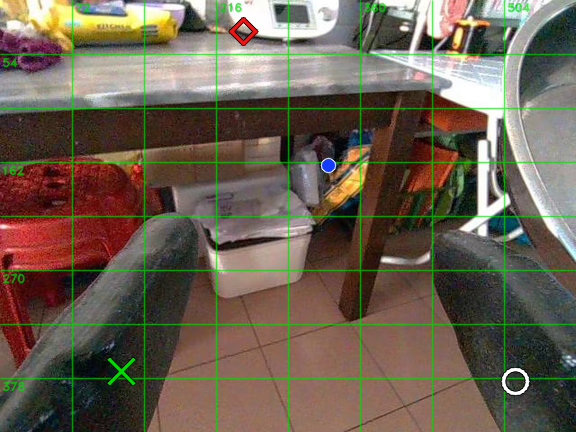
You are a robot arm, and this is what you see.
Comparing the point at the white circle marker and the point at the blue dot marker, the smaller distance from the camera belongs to the point at the white circle marker.
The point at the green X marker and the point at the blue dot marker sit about 113.7 cm from each other.
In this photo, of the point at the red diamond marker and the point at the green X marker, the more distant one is the point at the red diamond marker.
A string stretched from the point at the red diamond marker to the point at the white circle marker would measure 98.7 cm.
